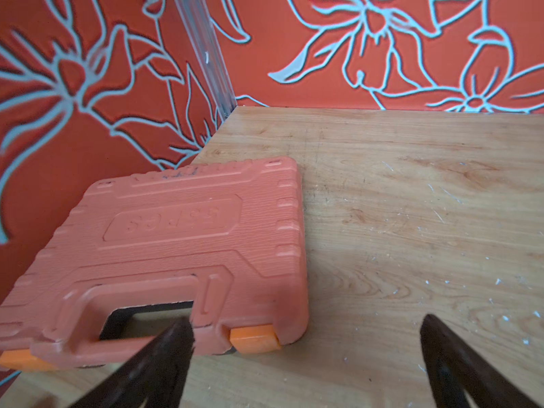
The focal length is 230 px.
the orange tool case at (x=186, y=248) lateral offset	10.7 cm to the left
the orange tool case at (x=186, y=248) distance along gripper axis	10.4 cm
